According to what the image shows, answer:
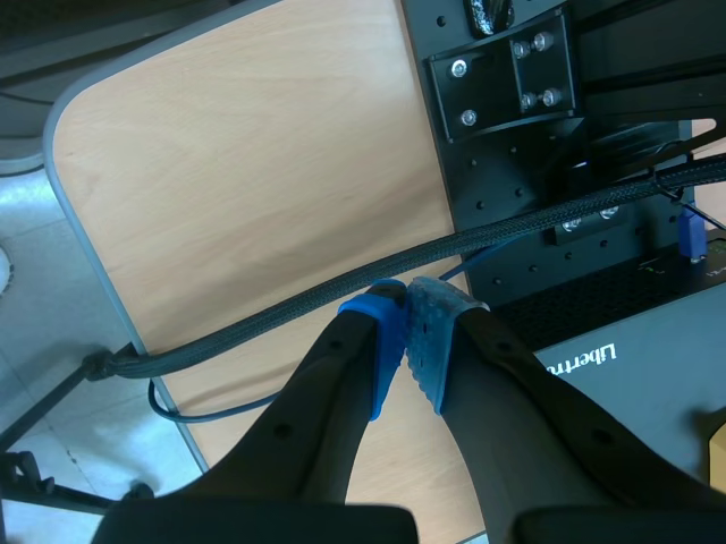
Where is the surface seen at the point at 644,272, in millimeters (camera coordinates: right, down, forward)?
(206, -6, 328)

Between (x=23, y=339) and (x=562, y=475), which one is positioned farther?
(x=23, y=339)

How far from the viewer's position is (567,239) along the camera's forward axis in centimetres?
32.9

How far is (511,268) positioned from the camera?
0.338 meters

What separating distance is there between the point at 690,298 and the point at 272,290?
0.917 feet

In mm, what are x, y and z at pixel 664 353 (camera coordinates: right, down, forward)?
(199, 49, 296)

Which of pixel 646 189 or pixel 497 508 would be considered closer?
pixel 497 508

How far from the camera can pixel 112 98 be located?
0.266 metres

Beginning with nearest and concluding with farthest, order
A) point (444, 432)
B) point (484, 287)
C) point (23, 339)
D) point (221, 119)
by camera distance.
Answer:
point (221, 119), point (484, 287), point (444, 432), point (23, 339)

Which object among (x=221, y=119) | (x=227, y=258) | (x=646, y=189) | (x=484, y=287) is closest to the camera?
(x=646, y=189)

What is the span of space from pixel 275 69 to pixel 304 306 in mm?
151

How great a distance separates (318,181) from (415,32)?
11.3cm

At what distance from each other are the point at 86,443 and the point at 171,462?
0.212 metres

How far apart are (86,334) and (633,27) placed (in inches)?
45.61

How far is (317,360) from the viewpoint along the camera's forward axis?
8.7cm

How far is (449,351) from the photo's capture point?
0.104 meters

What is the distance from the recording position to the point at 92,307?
1015 mm

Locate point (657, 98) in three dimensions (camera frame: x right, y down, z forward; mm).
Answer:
(144, -90, 218)

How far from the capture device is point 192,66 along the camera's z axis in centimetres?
26.8

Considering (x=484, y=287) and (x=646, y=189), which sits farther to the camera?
(x=484, y=287)

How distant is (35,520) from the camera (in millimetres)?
1144

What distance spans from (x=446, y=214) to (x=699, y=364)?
20.2 centimetres

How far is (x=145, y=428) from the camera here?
3.718ft
